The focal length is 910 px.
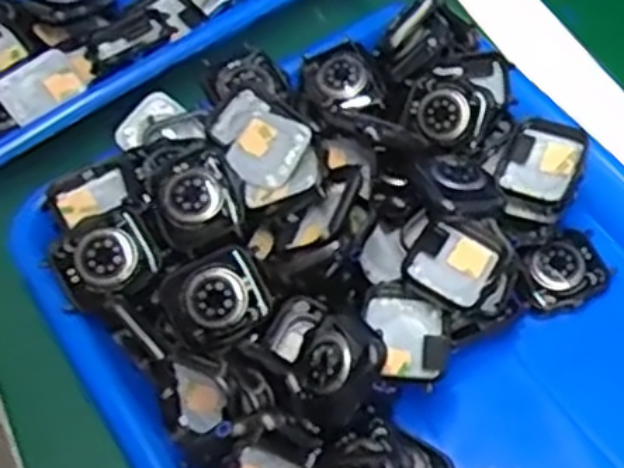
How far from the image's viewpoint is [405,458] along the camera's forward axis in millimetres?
362

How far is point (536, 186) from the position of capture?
406 mm

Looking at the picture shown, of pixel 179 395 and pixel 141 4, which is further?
pixel 141 4

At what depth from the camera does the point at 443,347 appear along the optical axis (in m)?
0.372

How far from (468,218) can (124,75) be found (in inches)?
7.70

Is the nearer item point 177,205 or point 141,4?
point 177,205

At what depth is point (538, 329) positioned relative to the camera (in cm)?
40.1

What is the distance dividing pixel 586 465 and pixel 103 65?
30.9 centimetres

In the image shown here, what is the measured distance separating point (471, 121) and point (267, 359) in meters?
0.145

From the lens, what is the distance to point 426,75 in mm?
434

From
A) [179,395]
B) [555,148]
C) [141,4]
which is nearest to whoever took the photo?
[179,395]

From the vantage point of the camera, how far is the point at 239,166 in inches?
16.06

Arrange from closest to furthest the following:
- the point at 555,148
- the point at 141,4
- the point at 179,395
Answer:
the point at 179,395 → the point at 555,148 → the point at 141,4

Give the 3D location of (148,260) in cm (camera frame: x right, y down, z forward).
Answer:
(-6.8, 1.1, 40.2)

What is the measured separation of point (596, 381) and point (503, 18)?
27.1 cm

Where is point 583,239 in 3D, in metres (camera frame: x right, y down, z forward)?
(0.127, 0.003, 0.409)

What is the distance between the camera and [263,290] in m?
0.390

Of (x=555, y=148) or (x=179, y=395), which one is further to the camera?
(x=555, y=148)

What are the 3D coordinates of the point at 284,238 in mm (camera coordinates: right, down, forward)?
(-11, 2, 395)

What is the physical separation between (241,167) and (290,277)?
0.212ft

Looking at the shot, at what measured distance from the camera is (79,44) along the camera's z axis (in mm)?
502

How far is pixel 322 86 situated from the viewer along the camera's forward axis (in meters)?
0.448
